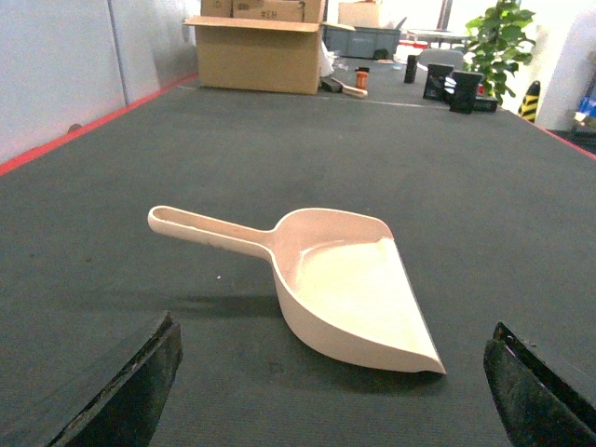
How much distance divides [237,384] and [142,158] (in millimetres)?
611

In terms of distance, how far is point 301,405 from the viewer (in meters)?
0.31

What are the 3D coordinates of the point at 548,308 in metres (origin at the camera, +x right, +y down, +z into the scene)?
(0.281, 0.087, 0.430)

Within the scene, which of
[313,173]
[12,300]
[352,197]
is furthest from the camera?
[313,173]

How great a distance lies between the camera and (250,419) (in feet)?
0.97

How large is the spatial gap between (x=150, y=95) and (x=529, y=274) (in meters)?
1.32

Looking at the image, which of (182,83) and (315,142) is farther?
(182,83)

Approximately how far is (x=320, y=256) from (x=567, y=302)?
30.2cm

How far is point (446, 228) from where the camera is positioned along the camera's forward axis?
1.926 ft

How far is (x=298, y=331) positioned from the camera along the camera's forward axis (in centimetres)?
35.7

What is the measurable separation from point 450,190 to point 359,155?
23.8cm

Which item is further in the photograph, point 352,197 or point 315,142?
point 315,142

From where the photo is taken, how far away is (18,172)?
0.69 metres

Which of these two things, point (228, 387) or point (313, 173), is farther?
point (313, 173)

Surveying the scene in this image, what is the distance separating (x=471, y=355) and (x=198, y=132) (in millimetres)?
833

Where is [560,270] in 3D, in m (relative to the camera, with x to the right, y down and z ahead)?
(0.345, 0.050, 0.503)

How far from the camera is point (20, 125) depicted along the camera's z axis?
770 mm

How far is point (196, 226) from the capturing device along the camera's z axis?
1.267 feet

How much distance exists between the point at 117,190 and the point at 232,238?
38.0 cm

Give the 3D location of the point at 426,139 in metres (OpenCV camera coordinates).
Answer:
(0.333, -0.262, 1.027)

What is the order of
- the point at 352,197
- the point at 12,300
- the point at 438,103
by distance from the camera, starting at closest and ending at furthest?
the point at 12,300
the point at 352,197
the point at 438,103

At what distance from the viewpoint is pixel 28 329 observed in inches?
14.33

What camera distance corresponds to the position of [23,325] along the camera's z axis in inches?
14.50
